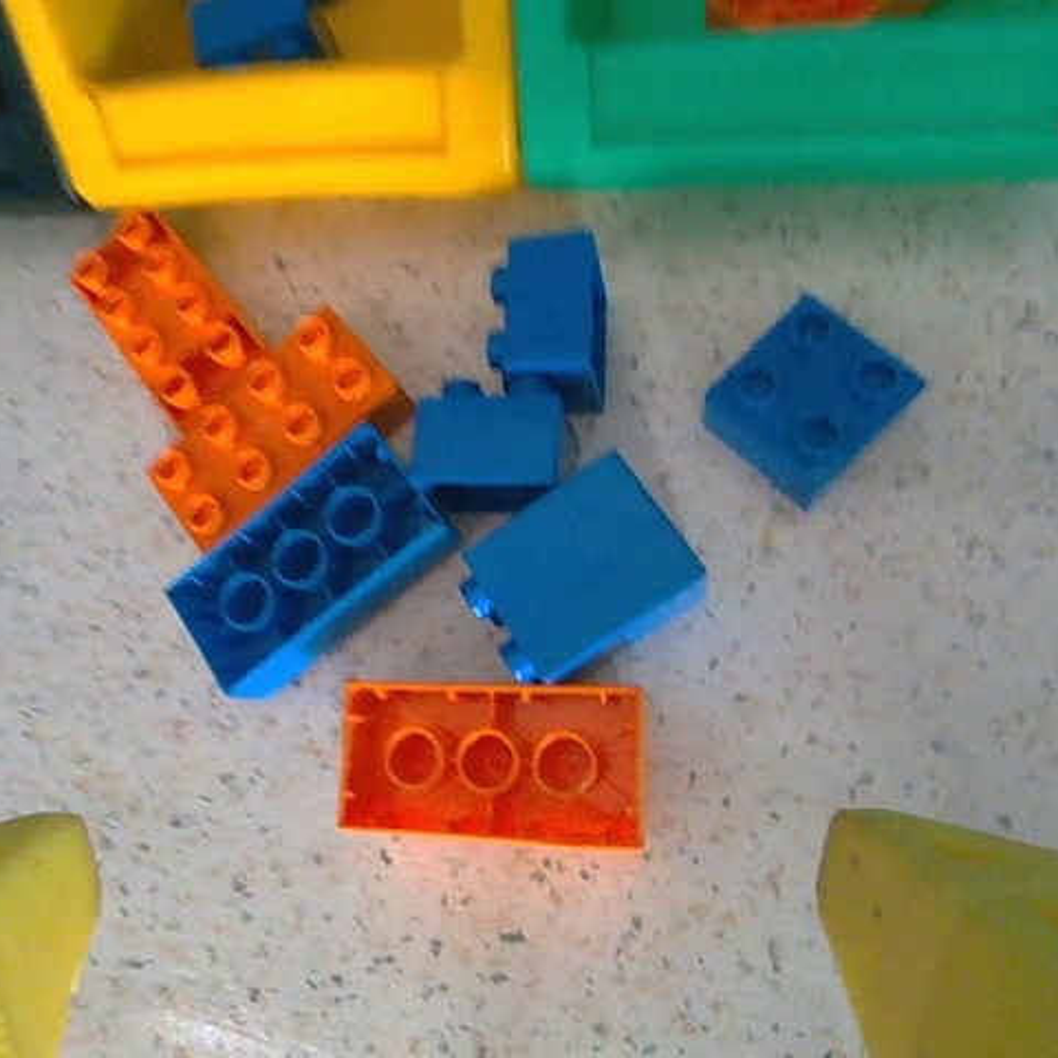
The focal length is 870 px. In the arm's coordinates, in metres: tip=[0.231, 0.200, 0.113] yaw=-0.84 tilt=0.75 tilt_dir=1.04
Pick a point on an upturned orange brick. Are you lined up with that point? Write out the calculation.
Upturned orange brick: pixel (492, 763)
Spot straight below the gripper: (569, 809)
Gap right in the picture ≈ -0.016 m
Gap up in the picture ≈ 0.009 m
Picture right, in the arm's axes = (cos(yaw), sin(yaw)) = (cos(-0.84), sin(-0.84)) = (0.667, -0.745)
Picture up, in the arm's axes = (-sin(yaw), cos(yaw)) = (0.745, 0.667)
Move = gap right × picture right + gap up × picture up = -0.016 × (0.667, -0.745) + 0.009 × (0.745, 0.667) = (-0.004, 0.018) m
Goal = tip + move = (0.231, 0.200) + (-0.004, 0.018) = (0.227, 0.218) m
Distance to move = √((-0.004)² + 0.018²) = 0.018 m
Lined up (within 0.02 m)? 0.018 < 0.02, so yes
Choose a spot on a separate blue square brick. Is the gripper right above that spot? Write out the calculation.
Separate blue square brick: pixel (812, 397)
Spot straight below the gripper: (569, 809)
Gap right in the picture ≈ 0.054 m
Gap up in the picture ≈ 0.082 m
Picture right, in the arm's axes = (cos(yaw), sin(yaw)) = (cos(-0.84), sin(-0.84)) = (0.667, -0.745)
Picture up, in the arm's axes = (-sin(yaw), cos(yaw)) = (0.745, 0.667)
Move = gap right × picture right + gap up × picture up = 0.054 × (0.667, -0.745) + 0.082 × (0.745, 0.667) = (0.097, 0.014) m
Goal = tip + move = (0.231, 0.200) + (0.097, 0.014) = (0.328, 0.214) m
Distance to move = √(0.097² + 0.014²) = 0.098 m
Lined up (within 0.02 m)? 0.098 ≥ 0.02, so no
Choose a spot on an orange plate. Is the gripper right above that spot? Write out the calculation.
Orange plate: pixel (232, 386)
Spot straight below the gripper: (569, 809)
Gap right in the picture ≈ -0.081 m
Gap up in the picture ≈ 0.102 m
Picture right, in the arm's axes = (cos(yaw), sin(yaw)) = (cos(-0.84), sin(-0.84)) = (0.667, -0.745)
Picture up, in the arm's axes = (-sin(yaw), cos(yaw)) = (0.745, 0.667)
Move = gap right × picture right + gap up × picture up = -0.081 × (0.667, -0.745) + 0.102 × (0.745, 0.667) = (0.022, 0.128) m
Goal = tip + move = (0.231, 0.200) + (0.022, 0.128) = (0.253, 0.328) m
Distance to move = √(0.022² + 0.128²) = 0.130 m
Lined up (within 0.02 m)? 0.130 ≥ 0.02, so no
